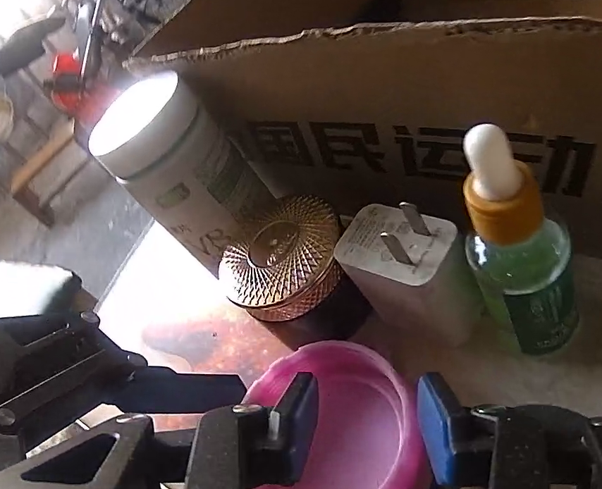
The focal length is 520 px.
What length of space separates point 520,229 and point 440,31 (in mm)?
62

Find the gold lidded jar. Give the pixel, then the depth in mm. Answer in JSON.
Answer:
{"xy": [287, 268], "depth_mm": 215}

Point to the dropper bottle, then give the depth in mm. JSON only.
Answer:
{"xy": [520, 253], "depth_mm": 145}

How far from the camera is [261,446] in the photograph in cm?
9.4

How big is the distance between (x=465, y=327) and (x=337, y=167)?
3.67 inches

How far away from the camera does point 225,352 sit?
0.268m

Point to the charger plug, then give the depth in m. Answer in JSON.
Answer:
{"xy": [407, 274], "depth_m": 0.179}

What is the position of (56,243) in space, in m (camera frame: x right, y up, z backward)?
(-0.778, 0.009, -1.547)

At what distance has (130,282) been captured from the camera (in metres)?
0.351

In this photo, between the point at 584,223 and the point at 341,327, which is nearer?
the point at 584,223

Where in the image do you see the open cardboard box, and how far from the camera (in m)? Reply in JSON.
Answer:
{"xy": [535, 127], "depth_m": 0.154}

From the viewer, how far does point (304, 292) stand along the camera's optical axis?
0.684 feet

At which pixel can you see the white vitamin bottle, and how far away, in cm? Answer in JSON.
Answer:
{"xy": [175, 161], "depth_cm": 22.6}

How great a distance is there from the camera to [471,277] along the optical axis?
0.639 feet

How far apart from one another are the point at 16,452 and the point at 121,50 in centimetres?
205.4

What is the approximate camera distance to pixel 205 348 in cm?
27.7

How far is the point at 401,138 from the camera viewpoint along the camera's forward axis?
0.197m

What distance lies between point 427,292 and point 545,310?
42 millimetres

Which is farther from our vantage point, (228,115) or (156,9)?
(156,9)

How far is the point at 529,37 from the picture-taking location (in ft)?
0.411

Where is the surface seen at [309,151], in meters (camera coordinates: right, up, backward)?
(0.004, 0.043, -0.240)

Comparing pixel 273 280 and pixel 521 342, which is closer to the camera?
pixel 521 342
